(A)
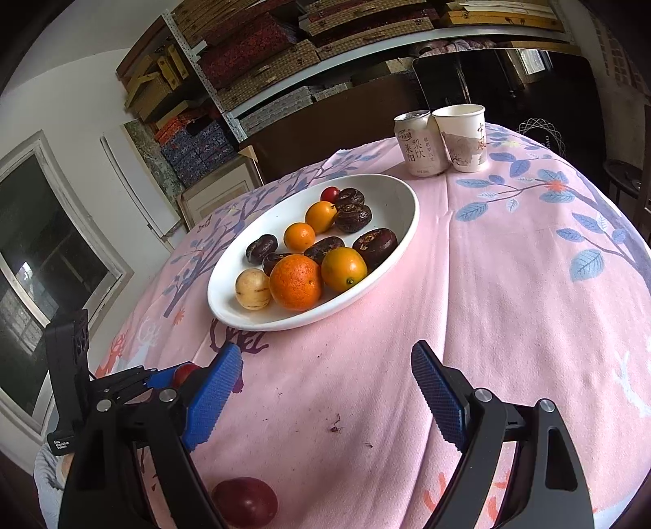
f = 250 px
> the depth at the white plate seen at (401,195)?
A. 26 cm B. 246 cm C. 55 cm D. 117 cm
A. 26 cm
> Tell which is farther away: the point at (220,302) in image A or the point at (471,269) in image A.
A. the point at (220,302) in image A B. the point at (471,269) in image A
A. the point at (220,302) in image A
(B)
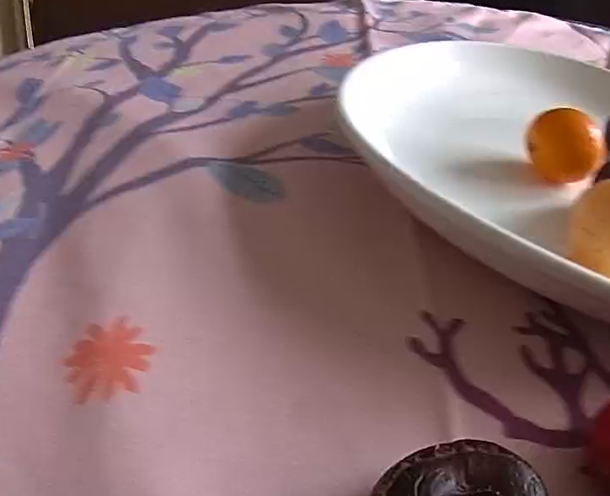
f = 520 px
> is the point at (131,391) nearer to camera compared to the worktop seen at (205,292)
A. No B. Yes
B. Yes
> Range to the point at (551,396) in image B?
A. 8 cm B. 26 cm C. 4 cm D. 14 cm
D. 14 cm
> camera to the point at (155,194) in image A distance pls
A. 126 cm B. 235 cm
A. 126 cm
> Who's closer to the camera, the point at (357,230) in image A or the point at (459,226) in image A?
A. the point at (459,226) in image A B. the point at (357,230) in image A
A. the point at (459,226) in image A
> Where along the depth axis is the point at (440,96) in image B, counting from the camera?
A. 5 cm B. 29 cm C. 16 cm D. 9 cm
B. 29 cm
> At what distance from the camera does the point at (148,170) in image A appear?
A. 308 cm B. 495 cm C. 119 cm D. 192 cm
C. 119 cm
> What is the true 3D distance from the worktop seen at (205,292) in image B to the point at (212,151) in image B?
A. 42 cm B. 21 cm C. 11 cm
C. 11 cm
